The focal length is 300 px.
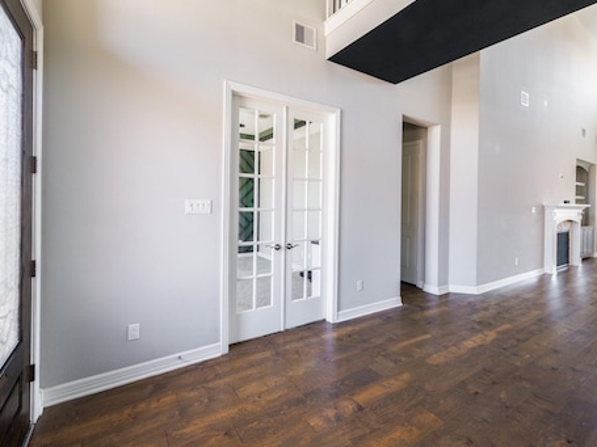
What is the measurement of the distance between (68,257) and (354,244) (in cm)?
259

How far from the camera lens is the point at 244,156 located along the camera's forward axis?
276cm

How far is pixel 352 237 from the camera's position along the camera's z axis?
11.2 ft

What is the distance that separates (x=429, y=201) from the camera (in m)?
4.50

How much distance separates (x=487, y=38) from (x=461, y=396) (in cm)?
290

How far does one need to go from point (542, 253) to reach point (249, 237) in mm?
5773

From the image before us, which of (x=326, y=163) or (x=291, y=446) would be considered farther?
(x=326, y=163)

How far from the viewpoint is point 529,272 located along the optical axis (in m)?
5.38

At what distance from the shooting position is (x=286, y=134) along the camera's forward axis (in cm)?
292

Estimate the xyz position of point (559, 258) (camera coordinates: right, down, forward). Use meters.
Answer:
(5.29, 0.69, 6.14)

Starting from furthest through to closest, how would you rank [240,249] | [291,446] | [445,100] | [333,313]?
[445,100] > [333,313] > [240,249] > [291,446]

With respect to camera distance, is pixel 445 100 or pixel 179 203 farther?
pixel 445 100

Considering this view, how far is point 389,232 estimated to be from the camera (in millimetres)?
3743

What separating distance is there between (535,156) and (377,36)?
183 inches

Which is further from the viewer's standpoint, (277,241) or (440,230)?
(440,230)

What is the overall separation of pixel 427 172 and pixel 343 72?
2.14 m

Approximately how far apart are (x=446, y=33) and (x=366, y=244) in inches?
87.2

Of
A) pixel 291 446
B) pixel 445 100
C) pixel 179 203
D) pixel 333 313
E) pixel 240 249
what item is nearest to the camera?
pixel 291 446

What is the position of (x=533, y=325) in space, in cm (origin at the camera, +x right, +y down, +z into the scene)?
(259, 111, 339)

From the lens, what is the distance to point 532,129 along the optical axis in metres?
5.28

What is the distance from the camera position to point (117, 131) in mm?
2103

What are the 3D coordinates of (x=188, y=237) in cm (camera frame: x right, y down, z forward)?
(-88, 10, 243)

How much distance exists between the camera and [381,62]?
3040 millimetres
